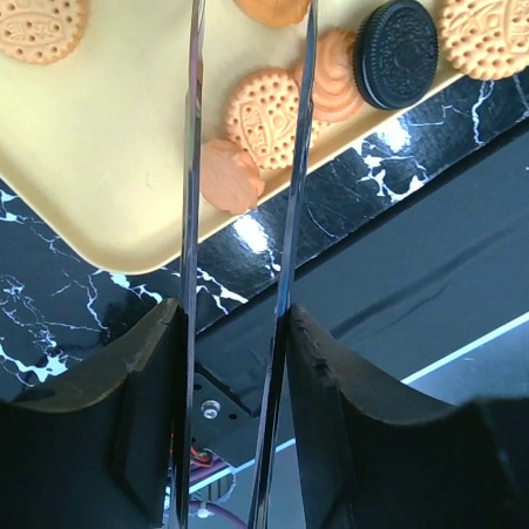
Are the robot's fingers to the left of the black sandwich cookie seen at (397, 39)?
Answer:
yes
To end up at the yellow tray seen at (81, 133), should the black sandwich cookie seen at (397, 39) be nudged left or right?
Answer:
left
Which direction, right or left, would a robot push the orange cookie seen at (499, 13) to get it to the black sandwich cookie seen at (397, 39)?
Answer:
left
